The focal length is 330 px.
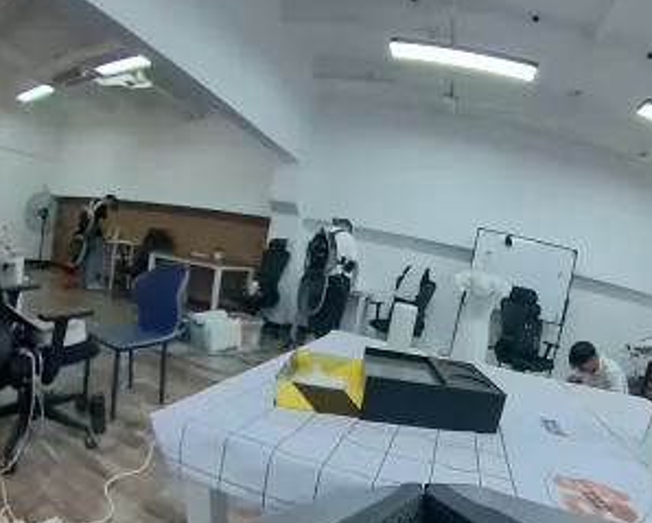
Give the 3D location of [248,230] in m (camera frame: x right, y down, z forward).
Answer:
(-1.088, -0.435, 4.831)

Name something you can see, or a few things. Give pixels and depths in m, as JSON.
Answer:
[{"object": "dark container", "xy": [432, 392], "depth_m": 0.494}]

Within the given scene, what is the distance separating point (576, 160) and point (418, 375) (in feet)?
13.57

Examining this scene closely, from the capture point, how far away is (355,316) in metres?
4.00

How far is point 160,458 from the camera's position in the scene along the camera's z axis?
1.40 m

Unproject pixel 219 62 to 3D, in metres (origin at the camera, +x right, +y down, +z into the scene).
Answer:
(-0.926, -1.638, 2.685)

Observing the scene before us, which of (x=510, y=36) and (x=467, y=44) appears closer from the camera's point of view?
(x=510, y=36)

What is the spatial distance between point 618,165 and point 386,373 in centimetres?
446.4

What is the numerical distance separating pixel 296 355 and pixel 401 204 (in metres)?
3.52

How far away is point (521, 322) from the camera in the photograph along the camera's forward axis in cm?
290.5

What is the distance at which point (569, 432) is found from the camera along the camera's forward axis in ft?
1.63

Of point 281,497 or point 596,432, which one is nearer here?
point 281,497

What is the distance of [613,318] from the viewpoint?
9.543 feet

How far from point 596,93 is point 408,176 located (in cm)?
232.0

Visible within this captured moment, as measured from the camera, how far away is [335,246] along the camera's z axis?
344.2cm

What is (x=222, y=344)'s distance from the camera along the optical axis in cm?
313.3

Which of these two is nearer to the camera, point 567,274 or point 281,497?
point 281,497

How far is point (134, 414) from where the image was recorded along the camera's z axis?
1.75m
